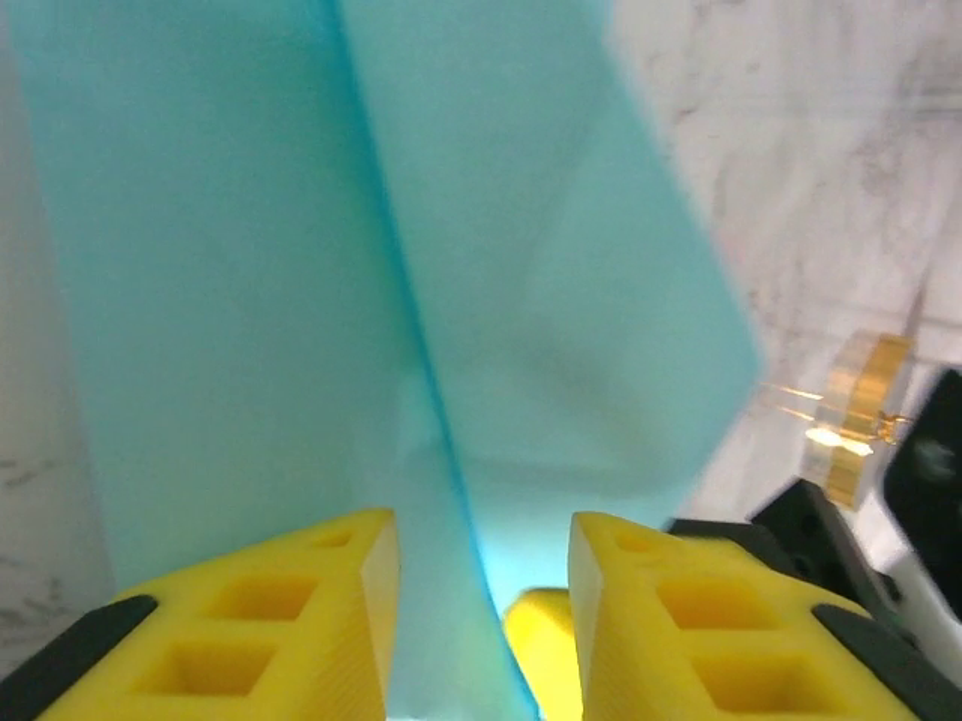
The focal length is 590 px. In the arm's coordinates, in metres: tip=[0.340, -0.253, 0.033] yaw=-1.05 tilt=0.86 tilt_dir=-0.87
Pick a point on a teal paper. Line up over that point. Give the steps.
Teal paper: pixel (396, 266)
Going straight down, the gripper lands at: (395, 488)
Offset right in the picture ≈ 0.003 m
Offset up in the picture ≈ 0.041 m
Picture right, in the arm's axes = (cos(yaw), sin(yaw)) = (cos(-1.05), sin(-1.05)) = (0.498, -0.867)
Picture up, in the arm's axes = (-sin(yaw), cos(yaw)) = (0.867, 0.498)
Move = offset right × picture right + offset up × picture up = 0.003 × (0.498, -0.867) + 0.041 × (0.867, 0.498) = (0.037, 0.018) m
Goal = tip + move = (0.340, -0.253) + (0.037, 0.018) = (0.377, -0.235) m
Length of the move = √(0.037² + 0.018²) = 0.041 m
Lined up before moving (within 0.02 m)? 0.041 ≥ 0.02, so no
